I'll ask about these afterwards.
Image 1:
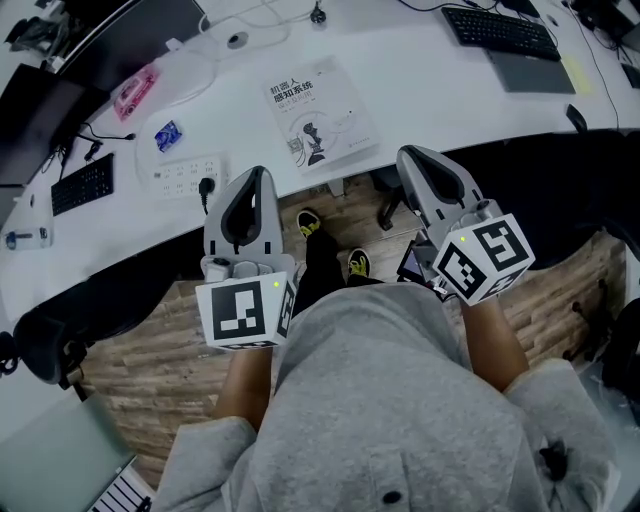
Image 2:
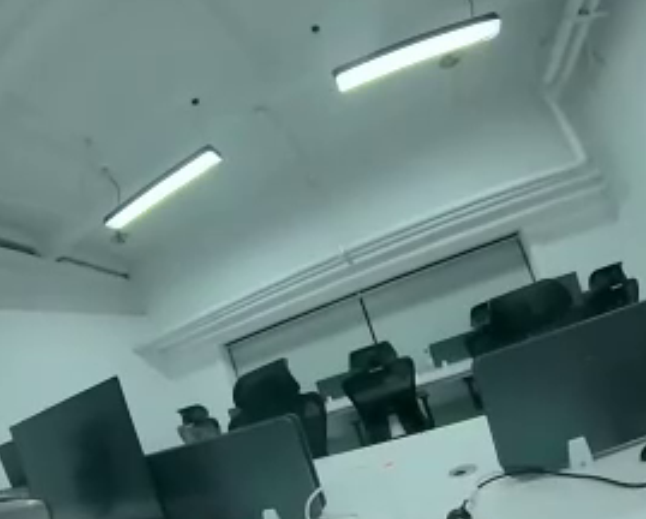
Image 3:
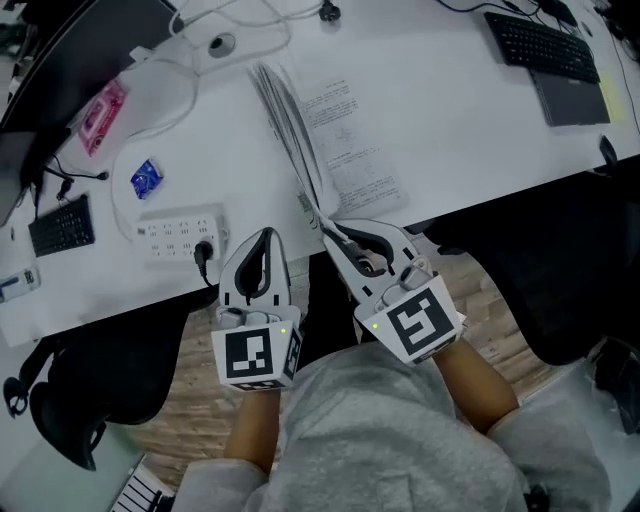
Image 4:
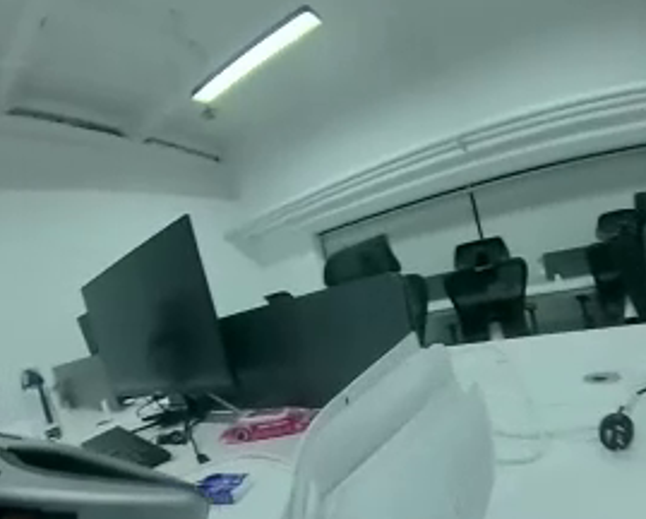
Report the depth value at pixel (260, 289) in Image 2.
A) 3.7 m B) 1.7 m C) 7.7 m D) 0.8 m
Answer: A
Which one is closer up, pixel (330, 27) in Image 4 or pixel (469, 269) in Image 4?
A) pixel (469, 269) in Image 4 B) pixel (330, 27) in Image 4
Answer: A
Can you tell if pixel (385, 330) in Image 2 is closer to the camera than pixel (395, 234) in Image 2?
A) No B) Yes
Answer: A
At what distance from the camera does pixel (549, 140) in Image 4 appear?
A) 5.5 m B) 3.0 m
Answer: B
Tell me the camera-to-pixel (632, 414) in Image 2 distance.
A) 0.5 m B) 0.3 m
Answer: A
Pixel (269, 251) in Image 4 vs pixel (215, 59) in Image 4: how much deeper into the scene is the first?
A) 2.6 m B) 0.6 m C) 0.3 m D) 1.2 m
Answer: D
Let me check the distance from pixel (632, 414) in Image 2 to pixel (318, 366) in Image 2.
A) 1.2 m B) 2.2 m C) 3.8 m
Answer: C
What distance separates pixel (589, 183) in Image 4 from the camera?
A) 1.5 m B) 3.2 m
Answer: B
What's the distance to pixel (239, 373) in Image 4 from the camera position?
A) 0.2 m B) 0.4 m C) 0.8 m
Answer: C
